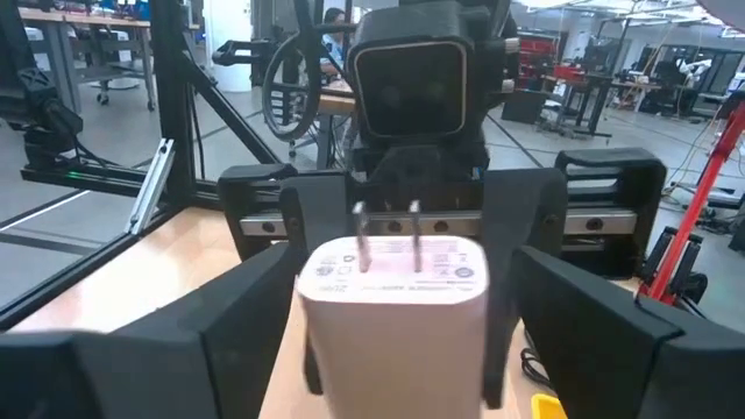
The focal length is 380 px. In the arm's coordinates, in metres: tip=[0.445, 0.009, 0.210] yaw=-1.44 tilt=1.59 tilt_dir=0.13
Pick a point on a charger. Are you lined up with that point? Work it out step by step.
Charger: at (394, 309)
Spot straight below the gripper: (408, 273)
Error right in the picture: about -0.007 m
Error up in the picture: about -0.027 m
Picture right, in the arm's axes = (cos(yaw), sin(yaw)) = (cos(-1.44), sin(-1.44)) = (0.130, -0.991)
Picture up, in the arm's axes = (-sin(yaw), cos(yaw)) = (0.991, 0.130)
Move = error right * picture right + error up * picture up = -0.007 * (0.130, -0.991) + (-0.027) * (0.991, 0.130) = (-0.028, 0.003) m
Goal = tip + move = (0.445, 0.009) + (-0.028, 0.003) = (0.417, 0.012) m
Length of the move = sqrt((-0.028)^2 + 0.003^2) = 0.028 m
Lined up (within 0.02 m)? 0.028 >= 0.02, so no
